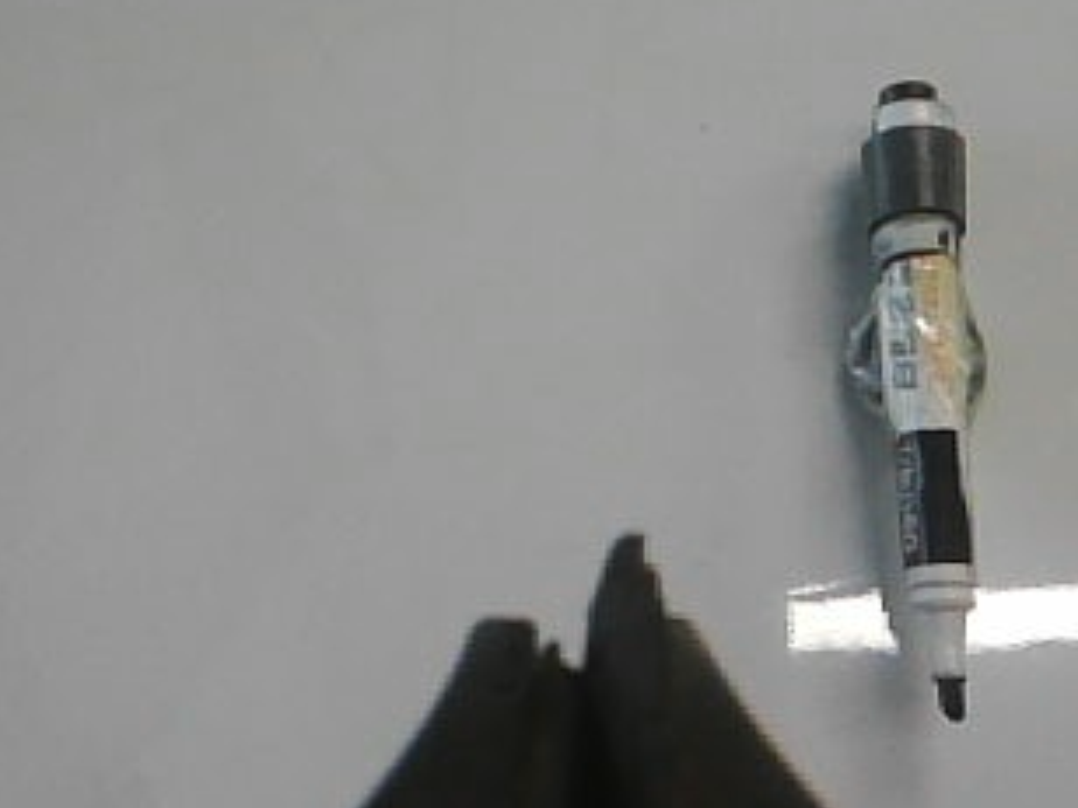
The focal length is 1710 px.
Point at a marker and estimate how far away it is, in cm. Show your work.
Position in the image: (911, 155)
Opposite edges: (910, 81), (931, 672)
Apparent span = √((931 − 910)² + (672 − 81)²) = 591 px
True span ≈ 12.8 cm
Distance from the camera = focal length × true span / apparent span = 1710 × 12.8 / 591 = 37.0 cm
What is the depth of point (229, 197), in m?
0.406
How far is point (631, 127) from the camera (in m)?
0.406
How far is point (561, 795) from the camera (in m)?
0.102
